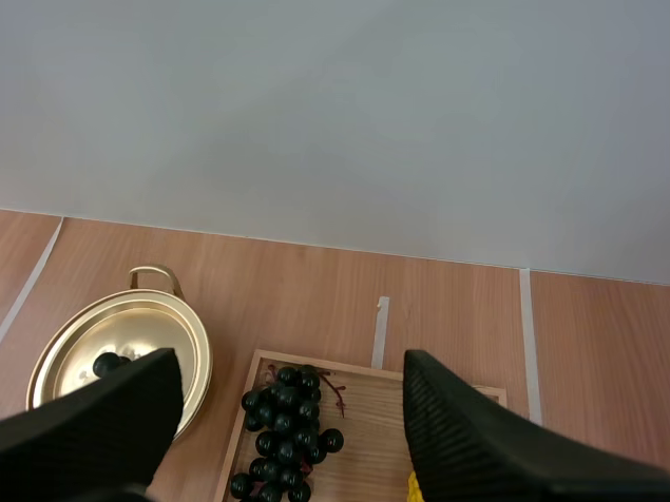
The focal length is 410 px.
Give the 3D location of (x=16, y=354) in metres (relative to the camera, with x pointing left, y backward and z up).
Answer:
(0.372, -0.475, -0.122)

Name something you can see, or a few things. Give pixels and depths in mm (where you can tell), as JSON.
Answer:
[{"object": "grapes", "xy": [288, 435], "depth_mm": 364}, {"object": "pot", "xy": [126, 358]}]

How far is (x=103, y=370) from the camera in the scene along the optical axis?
0.36 meters

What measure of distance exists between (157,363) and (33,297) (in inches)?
20.84

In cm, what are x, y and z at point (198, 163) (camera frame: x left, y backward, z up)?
(14.0, -42.3, 9.0)

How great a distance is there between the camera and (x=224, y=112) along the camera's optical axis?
0.35 meters

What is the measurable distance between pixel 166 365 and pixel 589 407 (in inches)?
17.66

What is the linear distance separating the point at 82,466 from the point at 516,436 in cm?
7.7

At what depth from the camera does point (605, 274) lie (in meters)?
0.48

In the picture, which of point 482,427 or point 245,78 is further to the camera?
point 245,78

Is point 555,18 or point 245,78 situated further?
point 245,78

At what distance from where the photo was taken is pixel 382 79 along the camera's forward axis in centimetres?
30.0

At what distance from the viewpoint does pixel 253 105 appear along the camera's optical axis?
34.2 cm

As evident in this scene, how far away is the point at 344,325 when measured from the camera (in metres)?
0.47

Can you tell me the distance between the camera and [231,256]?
529 millimetres

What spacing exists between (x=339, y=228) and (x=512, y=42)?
0.27m

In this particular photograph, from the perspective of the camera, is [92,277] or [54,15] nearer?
[54,15]

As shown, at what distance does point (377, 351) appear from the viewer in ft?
1.49
